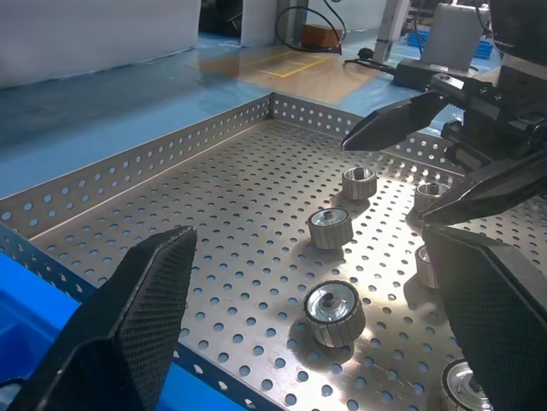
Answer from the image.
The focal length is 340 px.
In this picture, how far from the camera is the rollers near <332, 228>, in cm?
26.0 centimetres from the camera.

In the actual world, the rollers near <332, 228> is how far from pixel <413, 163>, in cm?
Straight line: 23.6 centimetres.

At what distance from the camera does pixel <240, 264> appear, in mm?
That's 257 millimetres.

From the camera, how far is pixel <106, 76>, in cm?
Pixel <106, 76> sits about 63.0 centimetres away.

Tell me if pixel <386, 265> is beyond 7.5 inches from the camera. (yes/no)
Yes.

